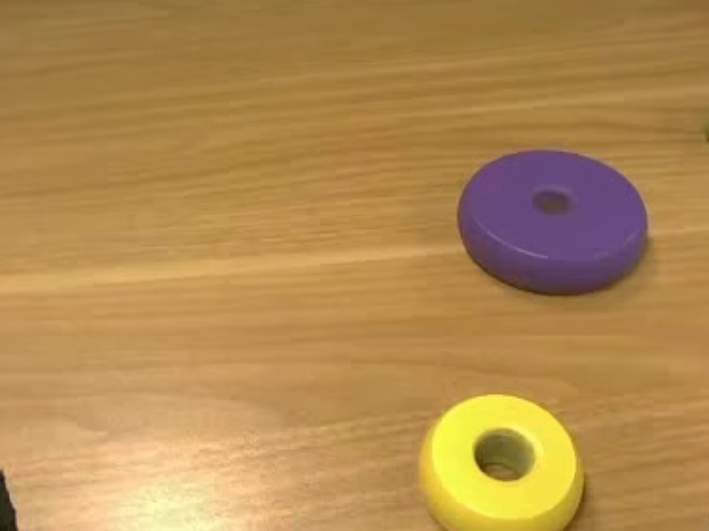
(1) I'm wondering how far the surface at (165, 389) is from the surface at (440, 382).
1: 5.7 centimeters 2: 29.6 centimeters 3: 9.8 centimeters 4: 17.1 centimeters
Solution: 3
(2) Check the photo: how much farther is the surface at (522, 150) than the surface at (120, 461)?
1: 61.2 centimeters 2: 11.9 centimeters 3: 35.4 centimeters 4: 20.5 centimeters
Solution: 2
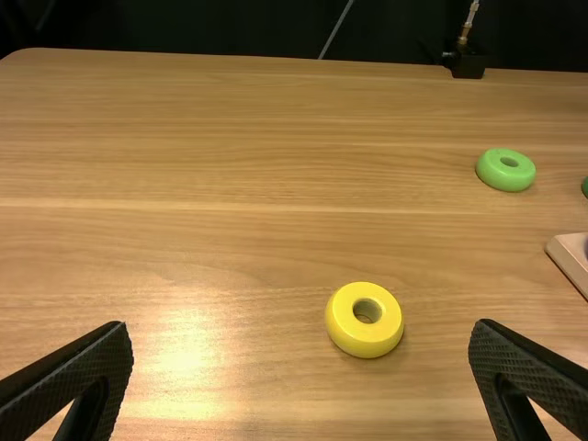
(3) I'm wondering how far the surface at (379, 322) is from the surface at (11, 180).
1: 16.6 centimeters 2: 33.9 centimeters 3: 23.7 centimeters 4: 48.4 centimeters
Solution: 2
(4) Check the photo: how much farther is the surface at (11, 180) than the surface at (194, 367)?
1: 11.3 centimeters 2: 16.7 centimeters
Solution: 1
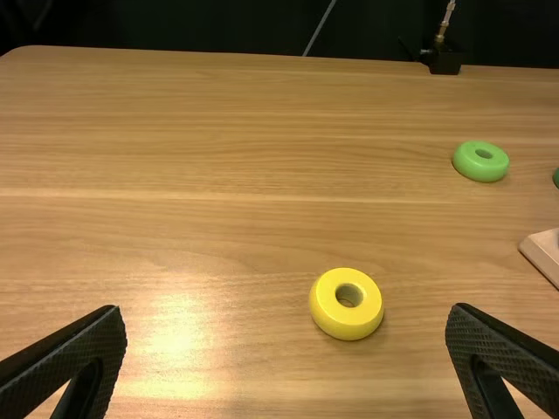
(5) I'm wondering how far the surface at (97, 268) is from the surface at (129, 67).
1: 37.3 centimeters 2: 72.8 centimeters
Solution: 1
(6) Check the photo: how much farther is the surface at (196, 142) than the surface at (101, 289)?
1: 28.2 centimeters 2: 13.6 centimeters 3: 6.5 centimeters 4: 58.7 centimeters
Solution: 2
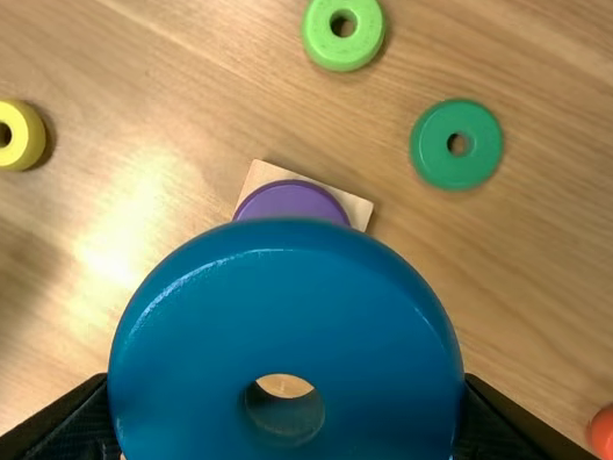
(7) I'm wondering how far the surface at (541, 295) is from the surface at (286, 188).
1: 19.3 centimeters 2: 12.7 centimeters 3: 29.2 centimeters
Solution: 1
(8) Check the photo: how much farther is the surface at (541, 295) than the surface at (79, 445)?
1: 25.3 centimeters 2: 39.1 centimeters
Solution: 1
